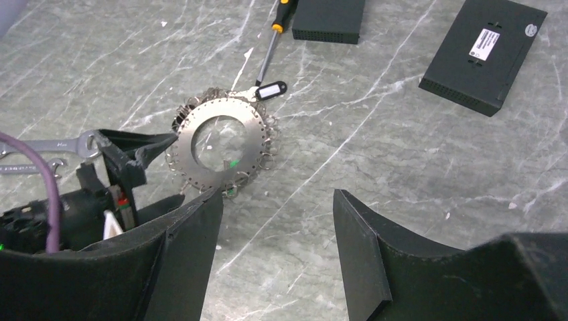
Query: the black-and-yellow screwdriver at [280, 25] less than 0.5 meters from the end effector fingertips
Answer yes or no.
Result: Yes
